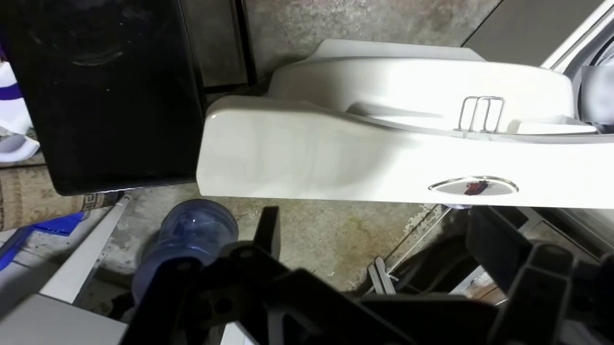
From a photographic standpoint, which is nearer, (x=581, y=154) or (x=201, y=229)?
(x=581, y=154)

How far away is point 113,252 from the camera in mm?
1369

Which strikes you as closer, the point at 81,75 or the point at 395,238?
the point at 81,75

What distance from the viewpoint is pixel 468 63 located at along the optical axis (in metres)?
0.36

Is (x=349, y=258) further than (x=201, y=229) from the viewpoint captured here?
Yes

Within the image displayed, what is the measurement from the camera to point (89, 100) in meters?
0.48

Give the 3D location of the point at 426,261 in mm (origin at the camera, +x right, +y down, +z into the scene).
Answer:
(454, 336, 1369)

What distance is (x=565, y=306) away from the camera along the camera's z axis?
0.279 ft

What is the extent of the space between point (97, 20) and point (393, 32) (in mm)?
892

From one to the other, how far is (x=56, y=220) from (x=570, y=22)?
5.237ft

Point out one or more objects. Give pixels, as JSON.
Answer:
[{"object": "wire catch", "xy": [475, 114]}]

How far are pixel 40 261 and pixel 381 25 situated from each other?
1.51 m

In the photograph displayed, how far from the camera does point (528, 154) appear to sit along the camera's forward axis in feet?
1.08

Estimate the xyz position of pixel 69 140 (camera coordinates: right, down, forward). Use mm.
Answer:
(-341, -50, 501)

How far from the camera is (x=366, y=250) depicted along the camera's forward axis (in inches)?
52.55

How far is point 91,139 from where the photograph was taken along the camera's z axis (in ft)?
1.65

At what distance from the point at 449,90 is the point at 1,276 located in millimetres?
1599

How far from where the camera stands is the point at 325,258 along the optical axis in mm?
1343
